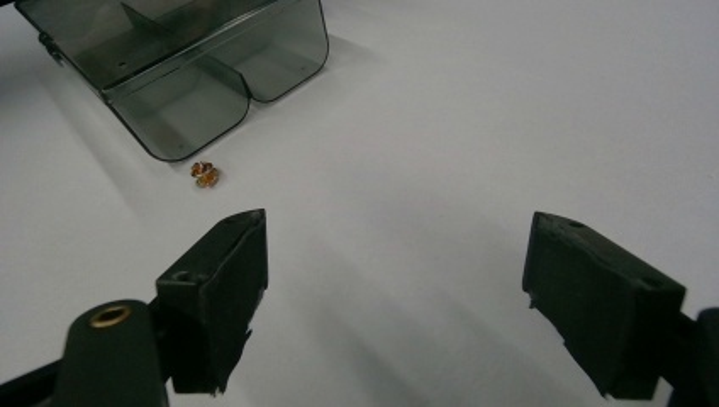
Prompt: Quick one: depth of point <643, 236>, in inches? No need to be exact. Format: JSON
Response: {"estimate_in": 5}

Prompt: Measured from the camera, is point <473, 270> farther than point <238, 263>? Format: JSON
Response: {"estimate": true}

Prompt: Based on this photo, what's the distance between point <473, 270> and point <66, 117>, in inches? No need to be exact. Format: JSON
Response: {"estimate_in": 11}

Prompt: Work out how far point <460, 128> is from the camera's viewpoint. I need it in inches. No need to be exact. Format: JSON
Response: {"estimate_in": 7}

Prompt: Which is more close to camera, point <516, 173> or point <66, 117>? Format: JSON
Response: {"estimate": "point <516, 173>"}

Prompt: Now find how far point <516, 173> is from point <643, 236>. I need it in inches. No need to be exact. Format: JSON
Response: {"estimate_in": 2}

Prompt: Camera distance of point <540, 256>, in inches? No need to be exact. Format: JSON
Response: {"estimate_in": 3}

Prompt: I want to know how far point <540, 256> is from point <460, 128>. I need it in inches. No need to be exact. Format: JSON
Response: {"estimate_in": 4}

